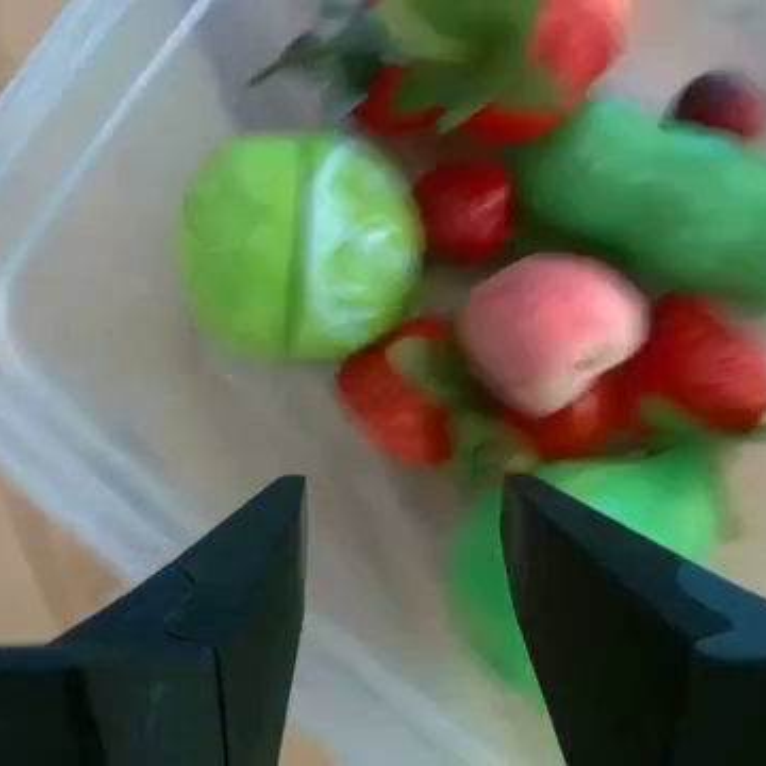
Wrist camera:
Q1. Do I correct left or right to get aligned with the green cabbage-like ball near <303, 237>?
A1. Left.

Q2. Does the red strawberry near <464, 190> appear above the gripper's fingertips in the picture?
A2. Yes.

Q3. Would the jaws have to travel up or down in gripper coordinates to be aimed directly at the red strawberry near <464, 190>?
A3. Up.

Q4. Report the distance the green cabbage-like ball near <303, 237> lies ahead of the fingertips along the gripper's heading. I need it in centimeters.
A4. 3.7 centimeters.

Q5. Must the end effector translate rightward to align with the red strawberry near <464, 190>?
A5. Yes.

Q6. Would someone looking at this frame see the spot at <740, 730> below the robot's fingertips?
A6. Yes.

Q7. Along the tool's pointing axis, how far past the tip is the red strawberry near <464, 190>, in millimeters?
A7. 53 millimeters.

